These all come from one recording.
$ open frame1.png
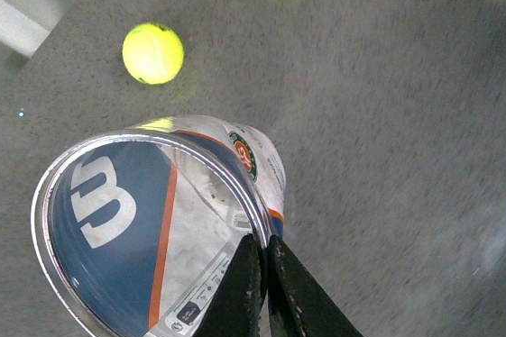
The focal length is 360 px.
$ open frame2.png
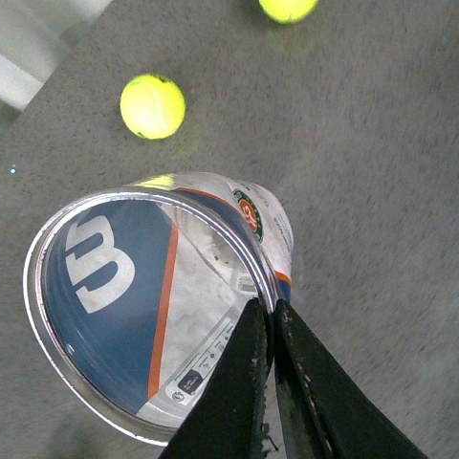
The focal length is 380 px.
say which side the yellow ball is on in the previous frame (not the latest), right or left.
left
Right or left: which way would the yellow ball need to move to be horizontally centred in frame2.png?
right
